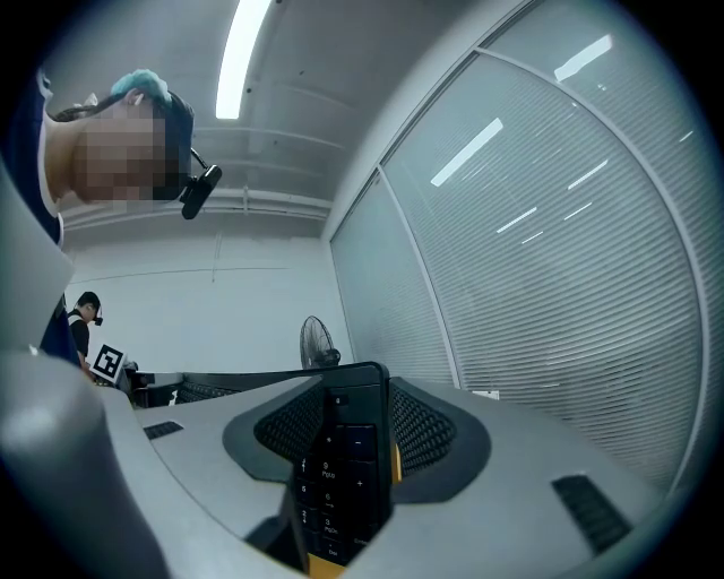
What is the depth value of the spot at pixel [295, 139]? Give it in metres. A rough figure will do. Approx. 1.66 metres
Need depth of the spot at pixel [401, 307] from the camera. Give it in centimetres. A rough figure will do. Approx. 109 centimetres
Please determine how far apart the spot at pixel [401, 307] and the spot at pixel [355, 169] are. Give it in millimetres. Approx. 1339 millimetres
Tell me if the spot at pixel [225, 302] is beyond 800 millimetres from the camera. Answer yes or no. Yes
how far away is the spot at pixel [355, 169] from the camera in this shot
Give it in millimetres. Approx. 1416 millimetres
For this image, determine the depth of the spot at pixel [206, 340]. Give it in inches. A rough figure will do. Approx. 49 inches
